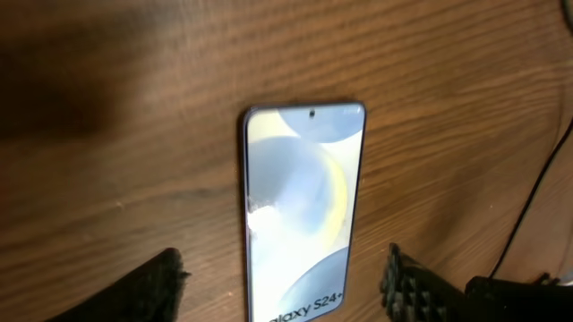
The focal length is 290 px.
Input: To line the hand up with the phone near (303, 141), how far left or right, and how far up or down? (Unit: millimetres)
Output: It needs 9 millimeters right and 14 millimeters up.
